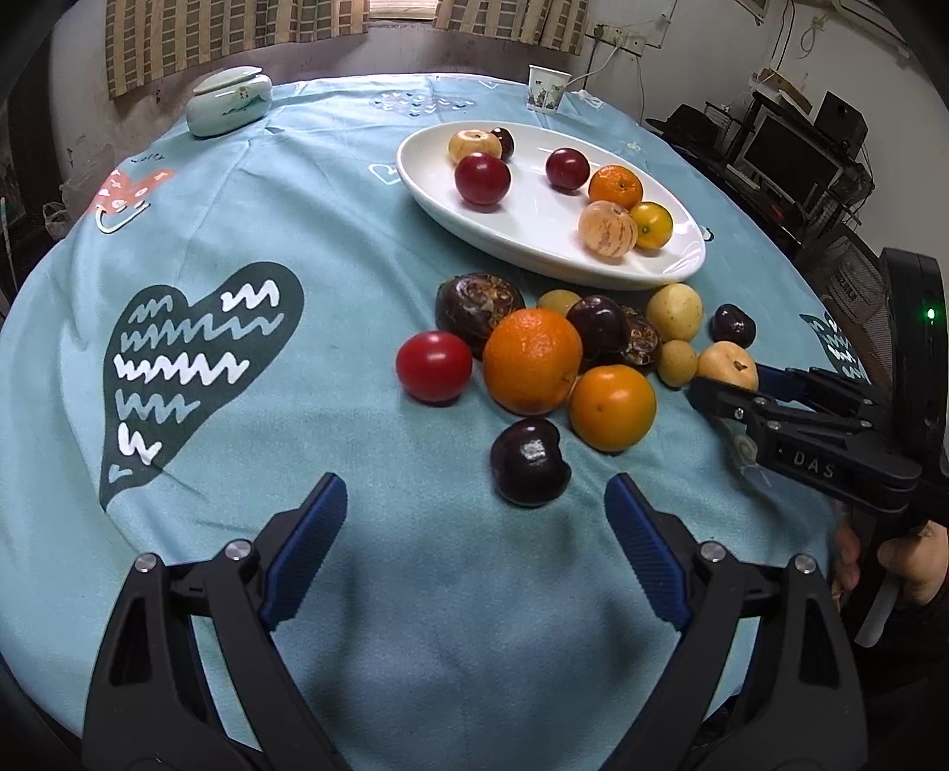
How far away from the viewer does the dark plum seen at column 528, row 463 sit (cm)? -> 13 cm
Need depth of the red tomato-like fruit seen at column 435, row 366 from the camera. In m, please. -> 0.15 m
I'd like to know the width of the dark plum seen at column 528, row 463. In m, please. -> 0.03 m
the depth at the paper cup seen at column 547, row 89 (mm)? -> 454 mm
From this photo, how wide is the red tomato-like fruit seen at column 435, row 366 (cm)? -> 3 cm
